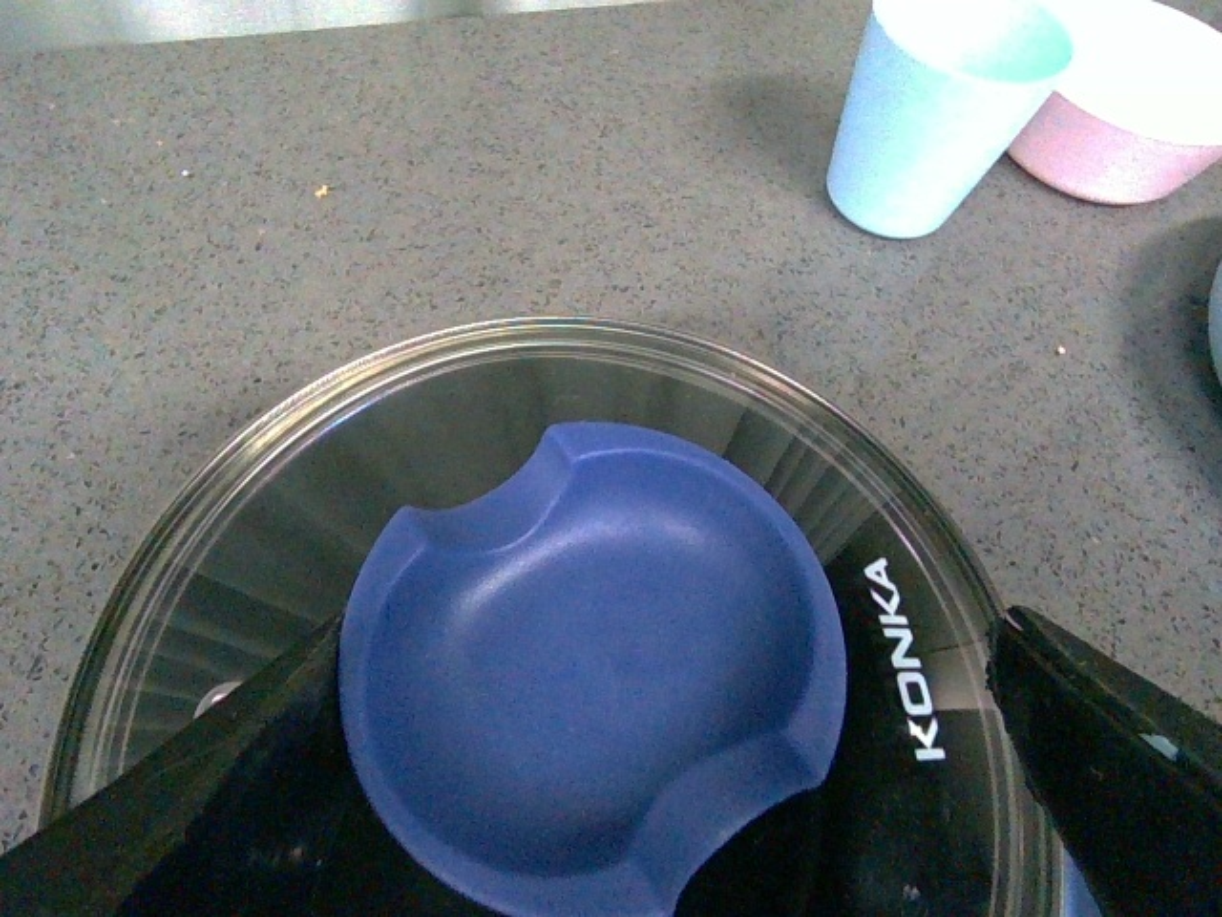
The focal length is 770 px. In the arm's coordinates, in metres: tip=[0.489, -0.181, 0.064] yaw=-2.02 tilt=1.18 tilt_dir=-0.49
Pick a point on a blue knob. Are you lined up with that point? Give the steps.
Blue knob: at (592, 669)
Spot straight below the gripper: (676, 630)
Offset right in the image: about -0.010 m
Offset up in the image: about -0.006 m
Image right, in the arm's axes = (cos(yaw), sin(yaw)) = (cos(-2.02), sin(-2.02)) = (-0.434, -0.901)
Image up, in the arm's axes = (-sin(yaw), cos(yaw)) = (0.901, -0.434)
Move = offset right * image right + offset up * image up = -0.010 * (-0.434, -0.901) + (-0.006) * (0.901, -0.434) = (-0.001, 0.012) m
New position = tip + move = (0.489, -0.181) + (-0.001, 0.012) = (0.488, -0.169) m
Distance to move = sqrt((-0.001)^2 + 0.012^2) = 0.012 m
Lined up (within 0.02 m)? 0.012 < 0.02, so yes
